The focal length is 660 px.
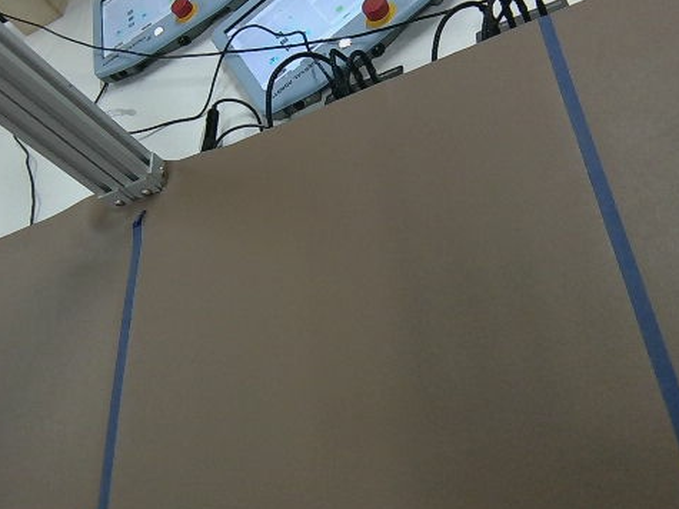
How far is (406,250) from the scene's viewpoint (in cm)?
47.6

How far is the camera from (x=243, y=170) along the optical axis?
597 mm

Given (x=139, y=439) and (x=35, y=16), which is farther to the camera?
(x=35, y=16)

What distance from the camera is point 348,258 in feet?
1.633

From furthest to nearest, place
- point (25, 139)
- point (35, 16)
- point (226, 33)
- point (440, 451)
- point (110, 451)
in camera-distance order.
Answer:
point (35, 16), point (226, 33), point (25, 139), point (110, 451), point (440, 451)

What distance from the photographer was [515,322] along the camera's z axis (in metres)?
0.413

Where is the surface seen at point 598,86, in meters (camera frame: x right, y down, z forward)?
(0.185, -0.120, 0.464)

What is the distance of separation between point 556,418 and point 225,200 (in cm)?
34.2

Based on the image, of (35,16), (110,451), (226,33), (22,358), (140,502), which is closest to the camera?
(140,502)

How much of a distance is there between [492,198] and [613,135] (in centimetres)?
9.1

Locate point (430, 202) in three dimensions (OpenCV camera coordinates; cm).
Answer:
(6.8, -3.9, 48.5)

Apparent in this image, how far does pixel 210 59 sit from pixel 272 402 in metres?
0.578

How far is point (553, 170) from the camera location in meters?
0.449

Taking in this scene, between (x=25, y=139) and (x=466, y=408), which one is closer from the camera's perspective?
(x=466, y=408)

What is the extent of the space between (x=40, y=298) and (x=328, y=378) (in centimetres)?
34.3

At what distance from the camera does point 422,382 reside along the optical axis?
424mm

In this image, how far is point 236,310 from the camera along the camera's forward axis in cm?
52.5

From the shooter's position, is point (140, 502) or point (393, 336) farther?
point (140, 502)

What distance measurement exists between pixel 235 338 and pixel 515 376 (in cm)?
21.9

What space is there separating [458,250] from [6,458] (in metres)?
0.416

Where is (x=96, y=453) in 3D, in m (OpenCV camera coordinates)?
(-0.188, 0.155, 0.524)

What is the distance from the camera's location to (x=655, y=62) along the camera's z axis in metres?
0.452

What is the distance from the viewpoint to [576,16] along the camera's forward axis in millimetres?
503
